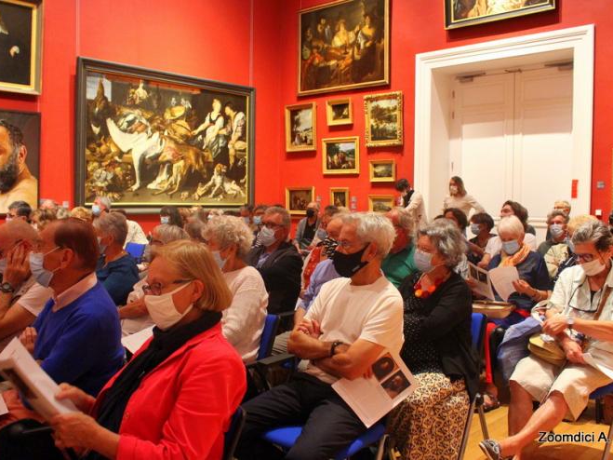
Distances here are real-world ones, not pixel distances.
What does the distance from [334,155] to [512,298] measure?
891 centimetres

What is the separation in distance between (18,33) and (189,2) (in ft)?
13.2

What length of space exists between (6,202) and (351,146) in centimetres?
724

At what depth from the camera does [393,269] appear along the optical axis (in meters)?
5.29

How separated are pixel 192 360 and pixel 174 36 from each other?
12012 millimetres

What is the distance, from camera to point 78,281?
10.6ft

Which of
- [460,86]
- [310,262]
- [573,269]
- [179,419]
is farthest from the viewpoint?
[460,86]

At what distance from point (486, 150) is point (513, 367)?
902 centimetres

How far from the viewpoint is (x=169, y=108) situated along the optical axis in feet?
42.5

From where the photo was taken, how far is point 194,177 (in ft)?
44.5

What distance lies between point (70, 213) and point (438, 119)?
768 centimetres

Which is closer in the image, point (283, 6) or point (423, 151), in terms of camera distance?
point (423, 151)

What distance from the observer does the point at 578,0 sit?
1059 centimetres

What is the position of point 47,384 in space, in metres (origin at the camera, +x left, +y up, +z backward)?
(0.98, -0.59, -2.29)

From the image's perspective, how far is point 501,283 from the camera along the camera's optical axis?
16.8ft

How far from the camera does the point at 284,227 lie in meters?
5.77

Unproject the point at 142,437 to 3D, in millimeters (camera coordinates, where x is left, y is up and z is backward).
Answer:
(614, -776, -2265)

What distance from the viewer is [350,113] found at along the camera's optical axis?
13.8 m

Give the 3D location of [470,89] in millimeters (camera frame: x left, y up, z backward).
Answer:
(-3438, 2942, -12813)

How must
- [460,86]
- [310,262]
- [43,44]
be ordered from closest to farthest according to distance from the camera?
[310,262] < [43,44] < [460,86]

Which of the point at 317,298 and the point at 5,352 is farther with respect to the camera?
the point at 317,298

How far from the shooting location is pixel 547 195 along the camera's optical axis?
38.5 feet

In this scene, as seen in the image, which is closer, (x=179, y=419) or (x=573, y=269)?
(x=179, y=419)
